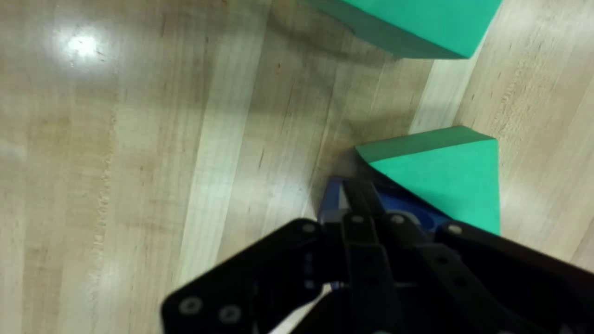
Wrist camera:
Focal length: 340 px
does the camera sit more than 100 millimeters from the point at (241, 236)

Yep.

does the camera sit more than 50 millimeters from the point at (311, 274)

Yep.

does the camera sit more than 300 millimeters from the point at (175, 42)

Nope.

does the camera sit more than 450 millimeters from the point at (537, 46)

Nope.

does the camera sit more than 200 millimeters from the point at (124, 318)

Yep.

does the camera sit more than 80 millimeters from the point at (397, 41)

Yep.

